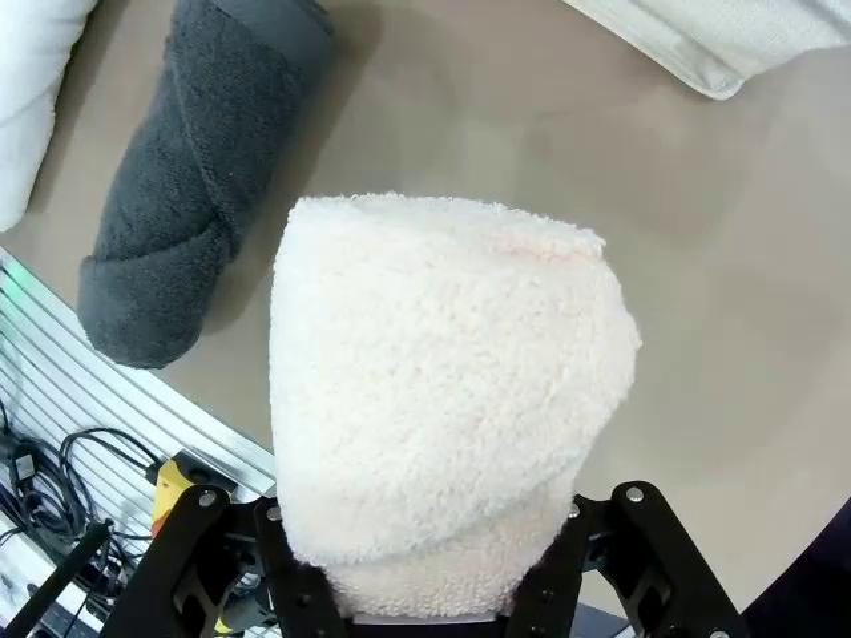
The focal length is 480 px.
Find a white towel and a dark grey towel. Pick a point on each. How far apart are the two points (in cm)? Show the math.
White towel: at (454, 346), depth ≈ 8.0 cm
Dark grey towel: at (246, 60), depth ≈ 17.2 cm
Offset across the image ≈ 14.1 cm
Depth offset = 17.2 - 8.0 = 9.2 cm
Total distance = sqrt(offset across the image^2 + depth offset^2) = sqrt(14.1^2 + 9.2^2) = 16.8 cm
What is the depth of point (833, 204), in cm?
21.5
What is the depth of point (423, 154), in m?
0.237
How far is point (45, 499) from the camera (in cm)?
52.6
